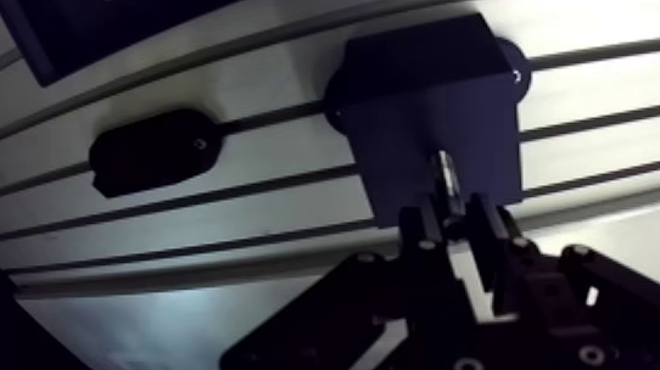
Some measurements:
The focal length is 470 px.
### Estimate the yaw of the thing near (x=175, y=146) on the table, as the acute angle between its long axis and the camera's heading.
69 deg

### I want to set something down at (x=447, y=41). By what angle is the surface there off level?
90 deg

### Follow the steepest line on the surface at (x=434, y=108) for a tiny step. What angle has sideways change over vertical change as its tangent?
88 deg

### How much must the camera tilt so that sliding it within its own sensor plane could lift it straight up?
49 deg

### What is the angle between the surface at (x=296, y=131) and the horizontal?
0 deg

